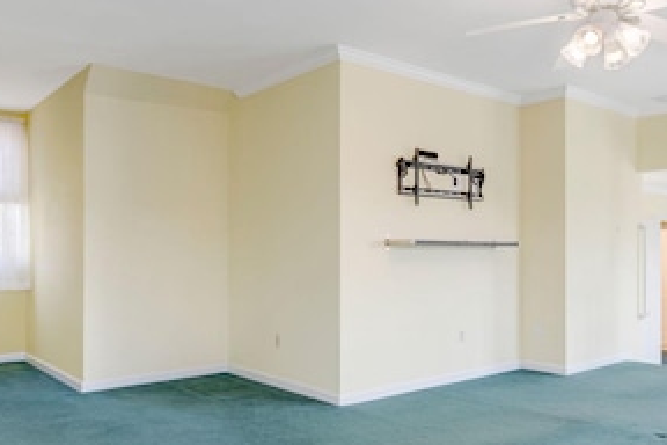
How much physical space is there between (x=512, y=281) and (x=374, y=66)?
8.29 feet

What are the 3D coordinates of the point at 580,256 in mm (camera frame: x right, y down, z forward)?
(2464, 332, 5911)

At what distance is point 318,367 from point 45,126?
13.3ft

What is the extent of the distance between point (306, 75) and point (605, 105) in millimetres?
3070

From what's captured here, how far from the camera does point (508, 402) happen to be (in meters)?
4.82

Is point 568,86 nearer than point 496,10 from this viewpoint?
No

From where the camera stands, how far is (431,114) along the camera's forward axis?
5.72 m

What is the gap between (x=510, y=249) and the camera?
20.4 ft

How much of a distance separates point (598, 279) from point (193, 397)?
13.1 feet

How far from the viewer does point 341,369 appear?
5.03 m

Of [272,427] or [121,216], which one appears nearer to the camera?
[272,427]

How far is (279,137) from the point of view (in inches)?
237

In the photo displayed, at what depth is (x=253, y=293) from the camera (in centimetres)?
634

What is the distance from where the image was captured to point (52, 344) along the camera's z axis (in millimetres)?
6973

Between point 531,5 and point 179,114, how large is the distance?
12.6 feet

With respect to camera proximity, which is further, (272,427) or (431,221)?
(431,221)

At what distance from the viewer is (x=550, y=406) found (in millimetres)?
4591

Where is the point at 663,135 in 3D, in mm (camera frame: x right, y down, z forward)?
(3586, -953, 6356)

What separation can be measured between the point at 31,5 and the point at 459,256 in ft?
12.1

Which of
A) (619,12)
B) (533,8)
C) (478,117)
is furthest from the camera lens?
(478,117)

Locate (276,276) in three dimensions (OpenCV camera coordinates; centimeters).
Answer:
(-45, 52, 597)

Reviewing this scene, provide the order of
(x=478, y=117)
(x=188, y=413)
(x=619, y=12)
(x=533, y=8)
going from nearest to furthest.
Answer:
(x=619, y=12) → (x=533, y=8) → (x=188, y=413) → (x=478, y=117)

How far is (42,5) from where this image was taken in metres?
4.72
